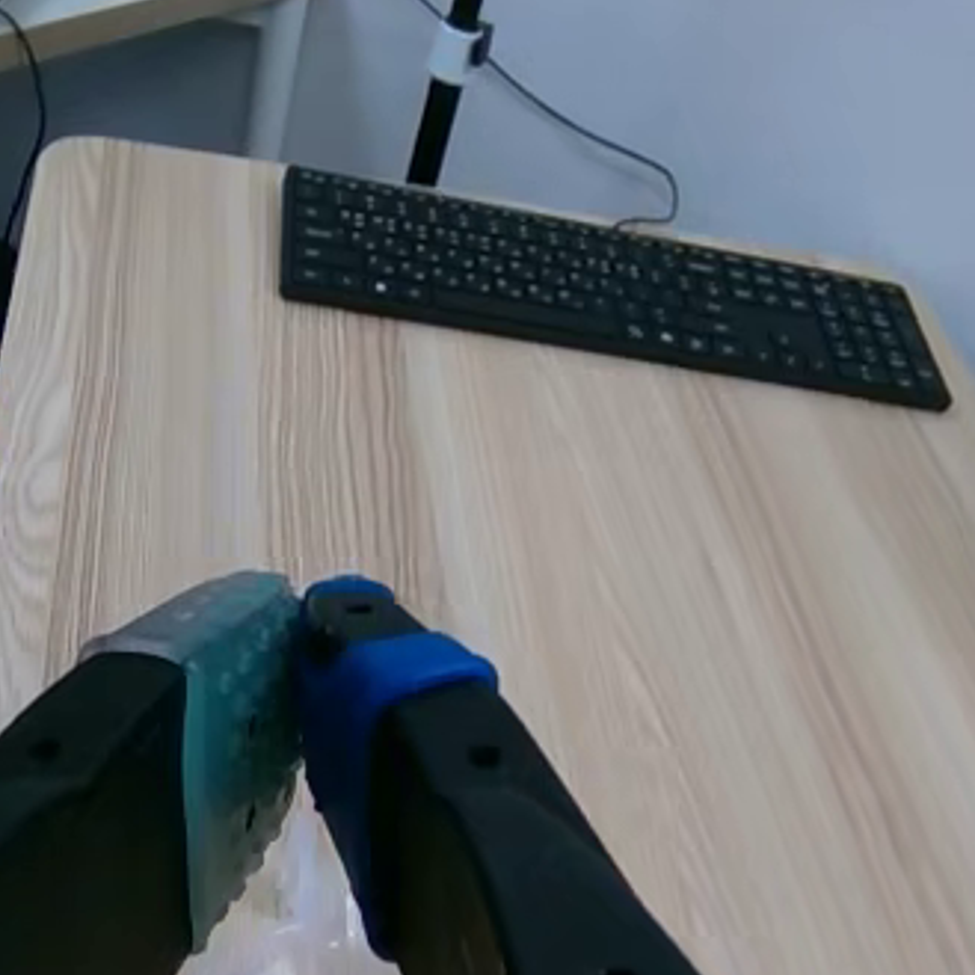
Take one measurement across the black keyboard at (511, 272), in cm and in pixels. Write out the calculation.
Real size ≈ 40.1 cm
Edges: (285, 232), (926, 346)
Size in the image = sqrt((926 - 285)^2 + (346 - 232)^2) = 651 px
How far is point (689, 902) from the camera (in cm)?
43.3
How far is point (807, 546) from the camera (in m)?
0.587
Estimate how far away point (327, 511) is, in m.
0.524
